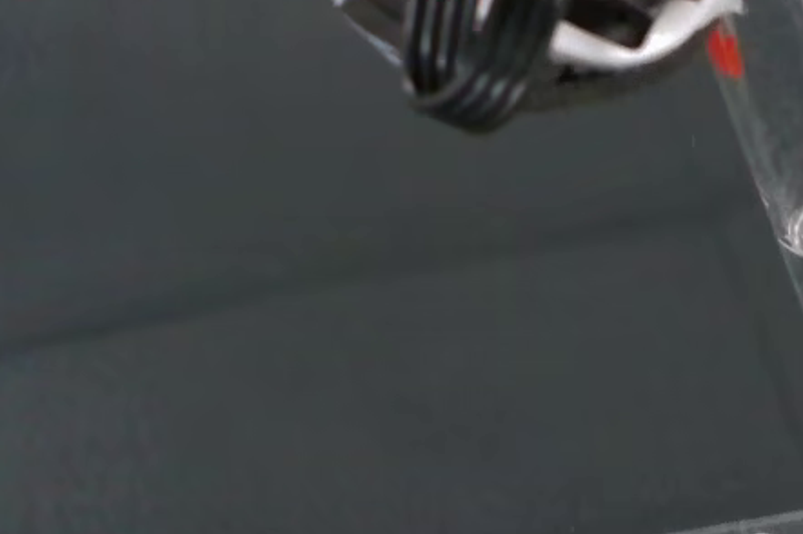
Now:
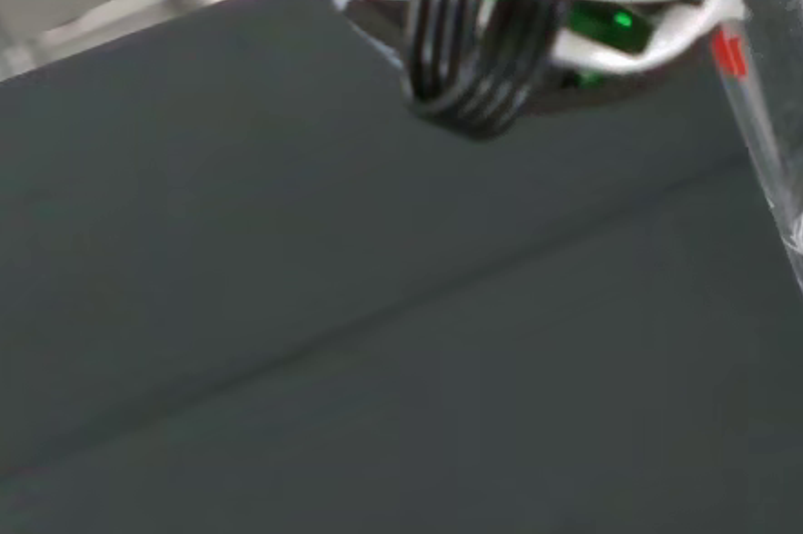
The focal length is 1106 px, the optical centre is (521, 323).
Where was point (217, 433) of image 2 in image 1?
[537, 289]
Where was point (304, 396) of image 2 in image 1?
[631, 271]
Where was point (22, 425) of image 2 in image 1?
[347, 239]
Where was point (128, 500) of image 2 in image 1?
[441, 335]
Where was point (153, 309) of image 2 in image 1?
[486, 151]
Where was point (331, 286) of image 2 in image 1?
[673, 163]
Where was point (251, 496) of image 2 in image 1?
[565, 360]
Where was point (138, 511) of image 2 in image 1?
[451, 348]
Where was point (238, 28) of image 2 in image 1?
out of view
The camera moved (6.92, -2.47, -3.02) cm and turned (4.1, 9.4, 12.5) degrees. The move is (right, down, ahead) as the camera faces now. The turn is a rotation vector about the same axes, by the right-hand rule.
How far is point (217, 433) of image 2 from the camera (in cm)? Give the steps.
Same point in image 1: (537, 289)
Lens distortion: small
Without the rotation = (537, 289) rotated by (-4.1, -9.4, -12.5) degrees = (356, 385)
Shift in x = 356 - 217 = 139 px
Pixels from centre = 356 - 521 = -165 px
Depth = (focal length · move right - pixels from centre · move ahead) / shift = (1106 · 6.92 - (-165) · (-3.02)) / 139 = (7653.52 - 498.3) / 139 = 7155.22 / 139 = 51.5 cm
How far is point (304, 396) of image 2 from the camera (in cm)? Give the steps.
Same point in image 1: (631, 271)
Lens distortion: small
Without the rotation = (631, 271) rotated by (-4.1, -9.4, -12.5) degrees = (445, 347)
Shift in x = 445 - 304 = 141 px
Pixels from centre = 445 - 521 = -76 px
Depth = (focal length · move right - pixels from centre · move ahead) / shift = (1106 · 6.92 - (-76) · (-3.02)) / 141 = (7653.52 - 229.52) / 141 = 7424 / 141 = 52.7 cm
